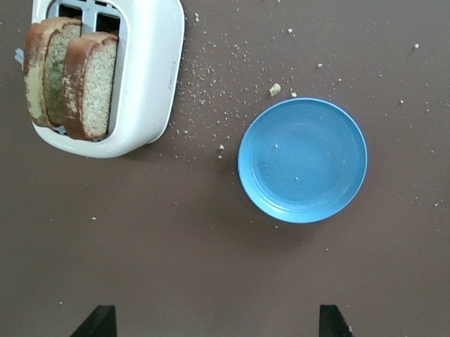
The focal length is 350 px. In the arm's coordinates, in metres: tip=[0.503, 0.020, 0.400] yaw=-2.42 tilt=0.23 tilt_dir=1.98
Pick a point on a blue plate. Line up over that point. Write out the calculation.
Blue plate: pixel (303, 160)
Going straight down, the gripper lands at: (252, 145)
Gap right in the image ≈ 0.081 m
Gap up in the image ≈ -0.026 m
Image right, in the arm's axes = (cos(yaw), sin(yaw)) = (cos(-2.42), sin(-2.42)) = (-0.751, -0.661)
Image up, in the arm's axes = (-sin(yaw), cos(yaw)) = (0.661, -0.751)
Move = gap right · image right + gap up · image up = 0.081 · (-0.751, -0.661) + (-0.026) · (0.661, -0.751) = (-0.078, -0.034) m
Target = tip + move = (0.503, 0.020) + (-0.078, -0.034) = (0.425, -0.014) m
Length of the move = √((-0.078)² + (-0.034)²) = 0.085 m
Lined up to begin with (within 0.02 m)? 0.085 ≥ 0.02, so no
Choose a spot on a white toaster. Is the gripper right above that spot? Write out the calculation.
White toaster: pixel (151, 53)
Going straight down, the gripper lands at: (252, 145)
Gap right in the image ≈ -0.106 m
Gap up in the image ≈ 0.133 m
Image right, in the arm's axes = (cos(yaw), sin(yaw)) = (cos(-2.42), sin(-2.42)) = (-0.751, -0.661)
Image up, in the arm's axes = (-sin(yaw), cos(yaw)) = (0.661, -0.751)
Move = gap right · image right + gap up · image up = -0.106 · (-0.751, -0.661) + 0.133 · (0.661, -0.751) = (0.168, -0.030) m
Target = tip + move = (0.503, 0.020) + (0.168, -0.030) = (0.671, -0.010) m
Length of the move = √(0.168² + (-0.030)²) = 0.171 m
Lined up (within 0.02 m)? 0.171 ≥ 0.02, so no
